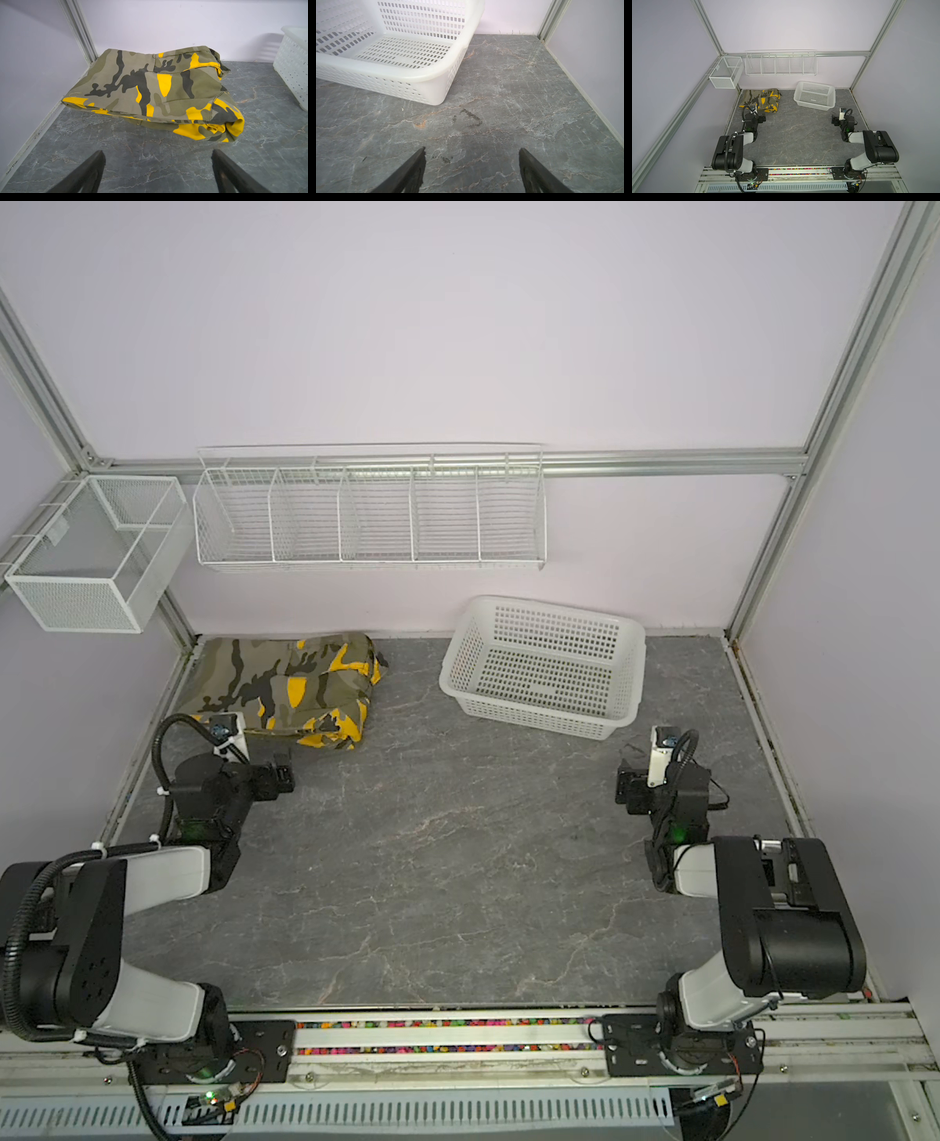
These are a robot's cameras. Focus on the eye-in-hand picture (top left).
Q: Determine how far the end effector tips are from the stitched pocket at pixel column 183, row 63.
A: Approximately 24.2 cm.
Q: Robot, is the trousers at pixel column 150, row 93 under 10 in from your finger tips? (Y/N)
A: Y
